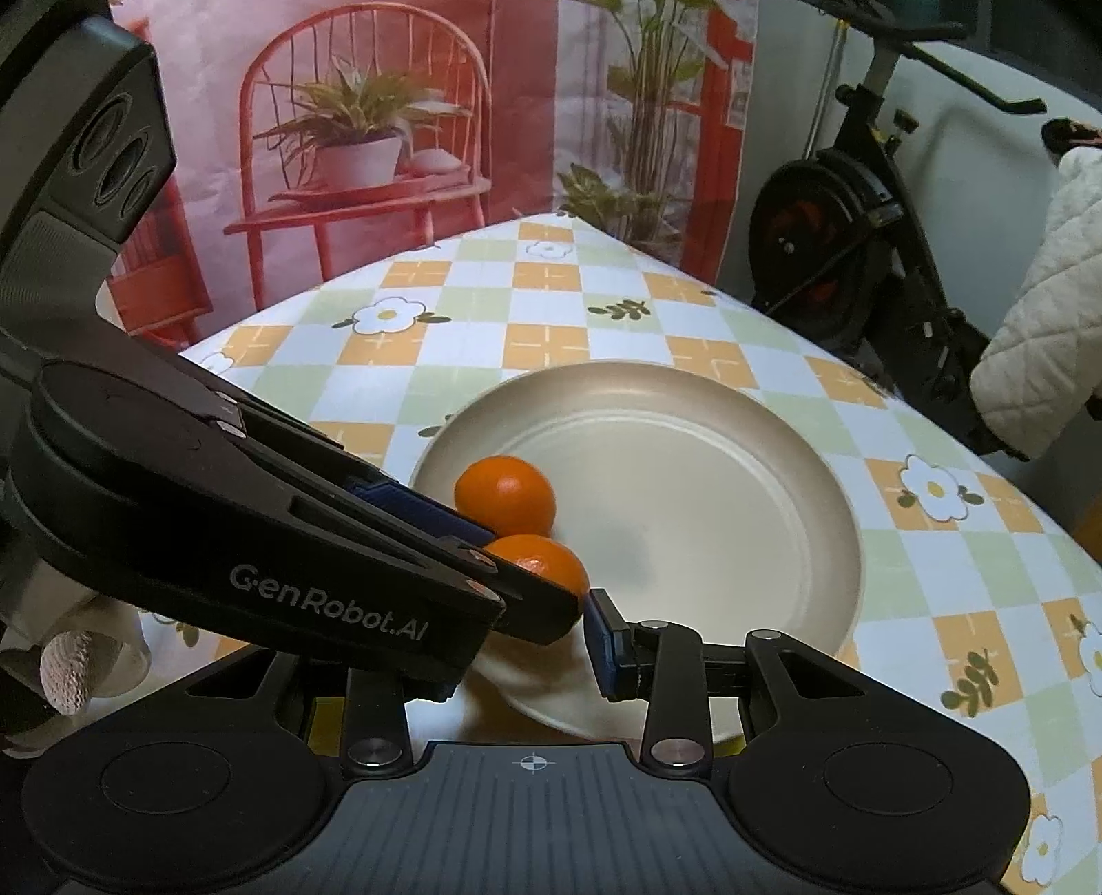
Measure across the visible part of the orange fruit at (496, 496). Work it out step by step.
True size ~ 3.9 cm
Opposite edges: (454, 496), (554, 496)
Size in pixels = 554 - 454 = 100 px
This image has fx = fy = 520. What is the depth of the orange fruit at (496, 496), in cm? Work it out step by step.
Depth = focal length * true size / size in pixels = 520 * 3.9 / 100 = 20.3 cm
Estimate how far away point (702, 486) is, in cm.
23.9
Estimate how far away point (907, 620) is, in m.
0.19
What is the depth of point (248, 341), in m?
0.34
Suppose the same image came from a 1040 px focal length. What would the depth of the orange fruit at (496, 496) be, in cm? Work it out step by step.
Depth = focal length * true size / size in pixels = 1040 * 3.9 / 100 = 40.6 cm
